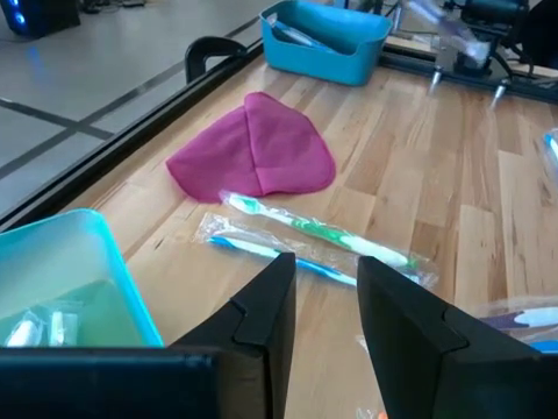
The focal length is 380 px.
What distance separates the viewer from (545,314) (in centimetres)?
29.3

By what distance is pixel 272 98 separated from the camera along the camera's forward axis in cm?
52.2

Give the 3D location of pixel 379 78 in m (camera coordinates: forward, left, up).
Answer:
(0.647, -0.175, 0.227)

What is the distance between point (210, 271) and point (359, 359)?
13.8 cm

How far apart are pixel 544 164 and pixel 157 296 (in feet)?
1.608

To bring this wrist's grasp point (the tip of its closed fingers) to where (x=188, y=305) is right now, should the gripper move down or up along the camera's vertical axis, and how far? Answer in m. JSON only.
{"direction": "down", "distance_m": 0.054}

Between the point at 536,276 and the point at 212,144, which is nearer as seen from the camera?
the point at 536,276

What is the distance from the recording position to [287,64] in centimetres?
62.7

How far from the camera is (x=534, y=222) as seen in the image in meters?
0.387

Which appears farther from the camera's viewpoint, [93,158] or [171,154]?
[171,154]

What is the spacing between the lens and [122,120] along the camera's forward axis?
7.449 feet

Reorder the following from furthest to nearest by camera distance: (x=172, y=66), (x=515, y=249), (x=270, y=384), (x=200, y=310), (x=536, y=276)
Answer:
1. (x=172, y=66)
2. (x=515, y=249)
3. (x=536, y=276)
4. (x=200, y=310)
5. (x=270, y=384)

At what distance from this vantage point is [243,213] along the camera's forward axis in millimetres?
374

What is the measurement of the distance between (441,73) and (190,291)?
584 mm

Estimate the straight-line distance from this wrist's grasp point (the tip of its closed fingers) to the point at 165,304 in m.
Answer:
0.216

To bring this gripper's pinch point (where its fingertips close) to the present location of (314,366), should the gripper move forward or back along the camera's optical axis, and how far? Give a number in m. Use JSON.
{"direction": "forward", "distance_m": 0.153}

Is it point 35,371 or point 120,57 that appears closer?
point 35,371

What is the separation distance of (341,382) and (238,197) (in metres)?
0.191

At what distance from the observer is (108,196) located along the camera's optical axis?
1.253ft

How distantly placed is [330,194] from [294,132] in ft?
0.384

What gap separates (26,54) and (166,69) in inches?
42.70

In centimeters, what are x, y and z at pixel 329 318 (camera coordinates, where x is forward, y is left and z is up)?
(29.0, -3.9, -8.4)

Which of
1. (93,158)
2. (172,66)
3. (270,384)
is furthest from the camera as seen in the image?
(172,66)

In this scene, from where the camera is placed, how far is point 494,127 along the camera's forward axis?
54.1 centimetres

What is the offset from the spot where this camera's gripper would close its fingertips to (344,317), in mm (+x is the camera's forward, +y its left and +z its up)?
(183, -37, -64)

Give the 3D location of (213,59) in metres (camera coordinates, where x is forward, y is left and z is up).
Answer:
(0.625, 0.108, 0.246)

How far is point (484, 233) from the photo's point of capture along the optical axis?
371 mm
